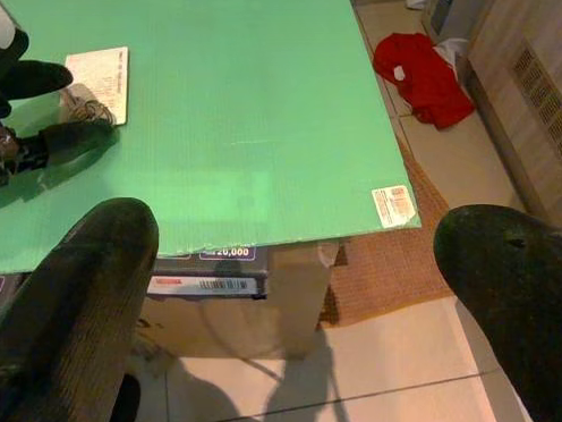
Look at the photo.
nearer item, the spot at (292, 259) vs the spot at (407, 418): The spot at (292, 259).
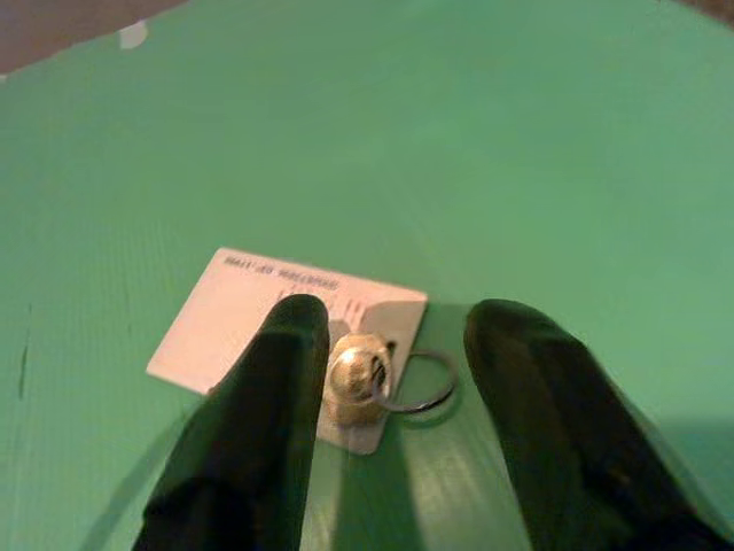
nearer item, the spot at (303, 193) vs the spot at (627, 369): The spot at (627, 369).
